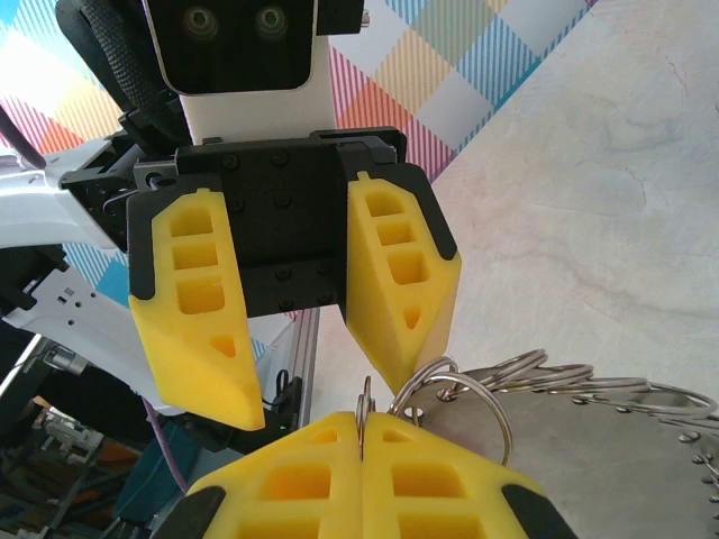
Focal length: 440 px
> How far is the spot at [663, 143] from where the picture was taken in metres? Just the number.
0.324
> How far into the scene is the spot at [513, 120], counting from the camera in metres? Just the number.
0.552
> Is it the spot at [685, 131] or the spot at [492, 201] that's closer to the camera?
spot at [685, 131]
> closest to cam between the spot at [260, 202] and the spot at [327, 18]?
spot at [327, 18]
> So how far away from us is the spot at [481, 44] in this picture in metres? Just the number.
0.629
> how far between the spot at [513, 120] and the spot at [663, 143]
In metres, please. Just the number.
0.249
